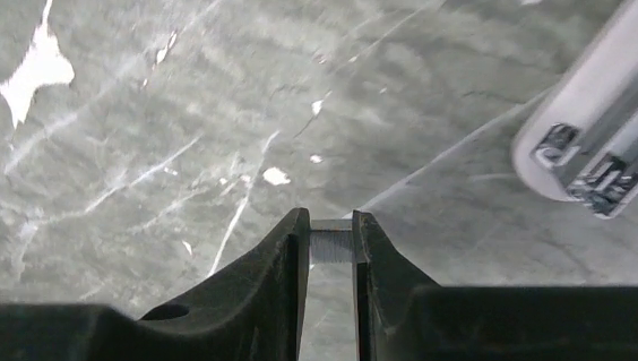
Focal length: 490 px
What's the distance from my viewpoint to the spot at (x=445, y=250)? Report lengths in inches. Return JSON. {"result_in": 6.7}
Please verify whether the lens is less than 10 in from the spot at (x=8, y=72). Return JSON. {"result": true}
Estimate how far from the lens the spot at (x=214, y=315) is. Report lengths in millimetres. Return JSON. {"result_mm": 72}
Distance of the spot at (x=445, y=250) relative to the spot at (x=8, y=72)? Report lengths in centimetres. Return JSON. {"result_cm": 15.5}
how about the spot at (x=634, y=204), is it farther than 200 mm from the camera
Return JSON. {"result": false}
